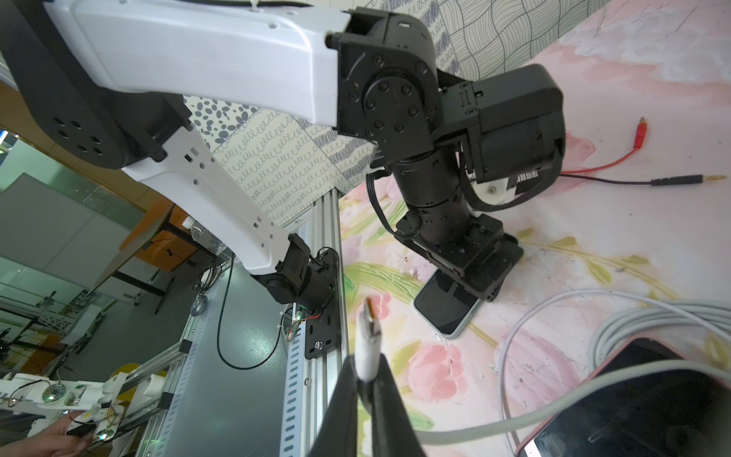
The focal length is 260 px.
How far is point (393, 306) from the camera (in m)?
0.391
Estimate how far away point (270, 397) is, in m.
0.435
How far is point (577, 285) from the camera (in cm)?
27.1
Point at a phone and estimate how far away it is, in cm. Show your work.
Location: (445, 303)
Edges: (422, 289), (468, 322)
Apparent span = √((468 - 422)² + (322 - 289)²) = 57 px
True span ≈ 7.1 cm
Distance = focal length × true span / apparent span = 260 × 7.1 / 57 = 32.4 cm
